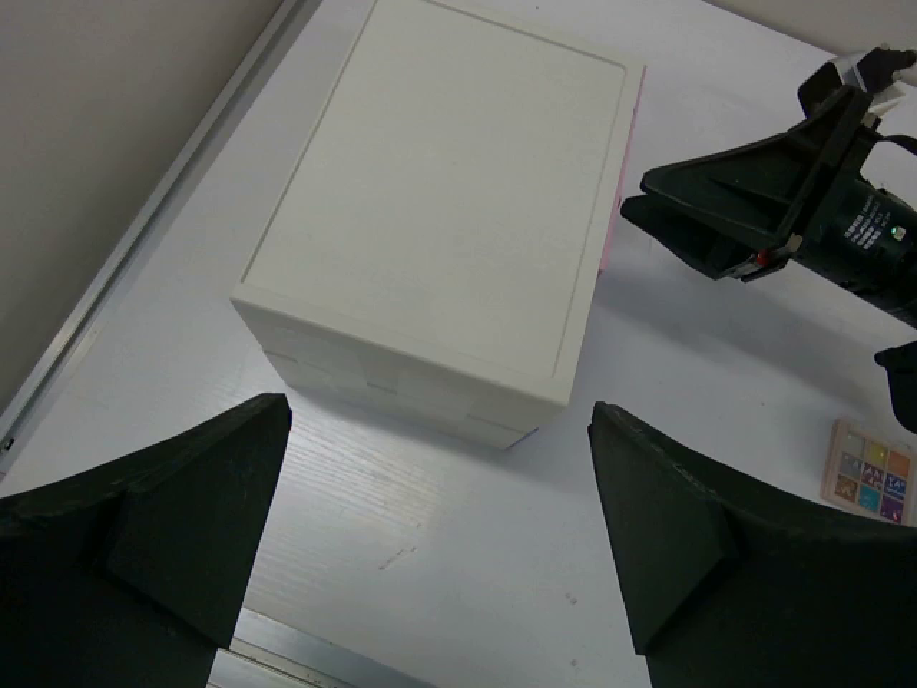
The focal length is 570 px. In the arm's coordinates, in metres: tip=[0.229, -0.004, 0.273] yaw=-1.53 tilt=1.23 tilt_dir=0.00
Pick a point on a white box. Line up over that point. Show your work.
White box: pixel (419, 280)
Going straight down, the gripper lands at: (399, 498)
Gap right in the picture ≈ 0.000 m
Gap up in the picture ≈ 0.090 m
Picture right, in the arm's axes = (cos(yaw), sin(yaw)) = (cos(-1.53), sin(-1.53)) = (0.041, -0.999)
Picture up, in the arm's axes = (-sin(yaw), cos(yaw)) = (0.999, 0.041)
Move = gap right × picture right + gap up × picture up = 0.000 × (0.041, -0.999) + 0.090 × (0.999, 0.041) = (0.090, 0.004) m
New position = tip + move = (0.229, -0.004) + (0.090, 0.004) = (0.319, 0.000) m
Length of the move = √(0.090² + 0.004²) = 0.090 m
Lined up before moving (within 0.02 m)? 0.090 ≥ 0.02, so no
